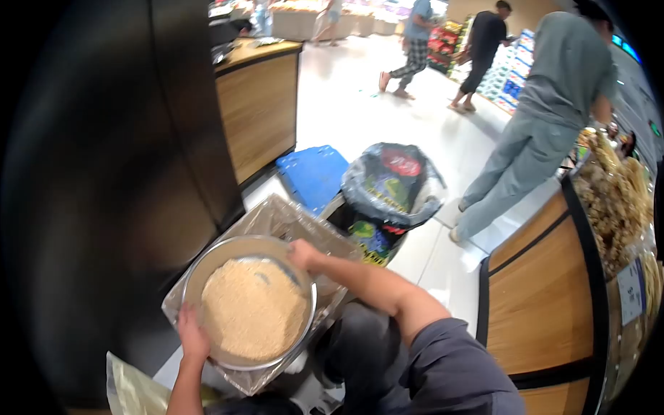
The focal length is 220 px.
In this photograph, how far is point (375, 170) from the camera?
660 millimetres

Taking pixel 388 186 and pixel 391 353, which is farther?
pixel 388 186

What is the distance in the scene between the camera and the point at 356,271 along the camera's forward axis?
40.7 centimetres

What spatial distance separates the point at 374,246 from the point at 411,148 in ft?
1.01

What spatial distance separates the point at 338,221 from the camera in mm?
705

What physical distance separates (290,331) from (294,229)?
334 mm

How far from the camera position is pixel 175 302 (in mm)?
465

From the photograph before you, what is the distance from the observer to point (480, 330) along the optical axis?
800 millimetres

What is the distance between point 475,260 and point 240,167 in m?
1.35

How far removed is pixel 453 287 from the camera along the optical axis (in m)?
0.95

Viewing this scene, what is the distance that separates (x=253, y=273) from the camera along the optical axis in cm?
62.3

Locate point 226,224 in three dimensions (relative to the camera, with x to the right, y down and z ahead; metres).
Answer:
(-0.316, 0.051, 0.604)

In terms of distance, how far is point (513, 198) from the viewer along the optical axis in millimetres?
774

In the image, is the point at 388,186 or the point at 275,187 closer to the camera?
the point at 388,186

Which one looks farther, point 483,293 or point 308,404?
point 483,293

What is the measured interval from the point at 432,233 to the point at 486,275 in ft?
1.40

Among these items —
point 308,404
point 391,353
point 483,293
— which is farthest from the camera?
point 483,293

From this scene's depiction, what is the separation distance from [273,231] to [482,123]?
3296 mm

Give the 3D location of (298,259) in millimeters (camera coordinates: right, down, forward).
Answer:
(-84, 129, 529)

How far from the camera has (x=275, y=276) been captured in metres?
0.62

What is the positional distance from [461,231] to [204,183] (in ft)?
4.01

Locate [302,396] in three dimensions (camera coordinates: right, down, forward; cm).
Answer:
(-11.2, 71.1, 59.7)

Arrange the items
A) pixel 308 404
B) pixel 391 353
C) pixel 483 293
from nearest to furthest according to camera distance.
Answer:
pixel 391 353, pixel 308 404, pixel 483 293
